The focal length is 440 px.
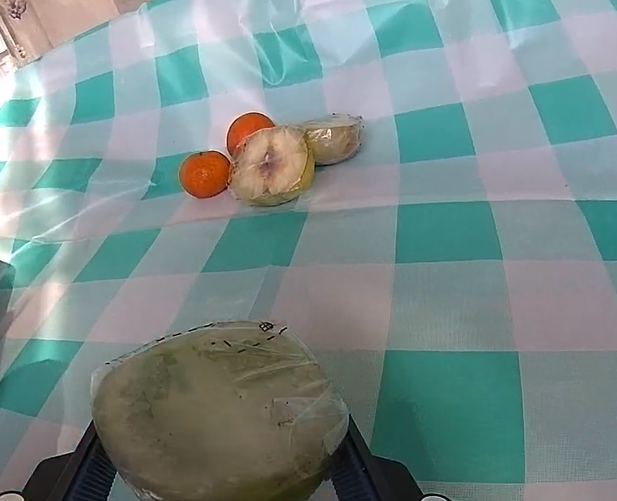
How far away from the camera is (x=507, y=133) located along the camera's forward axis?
0.936ft

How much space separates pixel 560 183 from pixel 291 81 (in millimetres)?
246

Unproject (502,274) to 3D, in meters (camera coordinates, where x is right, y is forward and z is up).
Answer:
(0.094, 0.196, -0.009)

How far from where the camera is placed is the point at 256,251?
25.7 cm

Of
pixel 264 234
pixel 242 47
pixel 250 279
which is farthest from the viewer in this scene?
pixel 242 47

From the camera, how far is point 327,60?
37.0 centimetres

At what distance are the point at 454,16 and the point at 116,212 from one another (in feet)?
1.135

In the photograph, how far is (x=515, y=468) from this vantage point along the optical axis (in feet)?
0.399

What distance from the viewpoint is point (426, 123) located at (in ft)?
1.053

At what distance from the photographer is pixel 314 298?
0.697 ft

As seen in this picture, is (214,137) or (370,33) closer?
(370,33)

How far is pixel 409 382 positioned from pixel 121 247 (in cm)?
23.9

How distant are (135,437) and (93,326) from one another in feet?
0.574

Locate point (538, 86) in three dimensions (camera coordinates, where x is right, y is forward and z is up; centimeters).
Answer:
(17.9, 28.3, 12.8)

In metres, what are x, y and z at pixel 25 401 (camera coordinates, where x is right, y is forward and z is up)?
(-0.157, 0.195, -0.082)

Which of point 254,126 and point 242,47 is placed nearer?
point 254,126

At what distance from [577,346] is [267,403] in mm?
134

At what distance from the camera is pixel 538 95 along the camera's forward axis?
28.1 cm

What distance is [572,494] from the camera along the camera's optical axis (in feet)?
0.353

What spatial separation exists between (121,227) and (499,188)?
287 mm

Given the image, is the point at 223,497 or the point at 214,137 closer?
the point at 223,497

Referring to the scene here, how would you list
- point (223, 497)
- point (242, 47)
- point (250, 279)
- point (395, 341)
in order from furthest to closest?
point (242, 47) > point (250, 279) > point (395, 341) > point (223, 497)

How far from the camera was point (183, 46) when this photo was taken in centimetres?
38.7
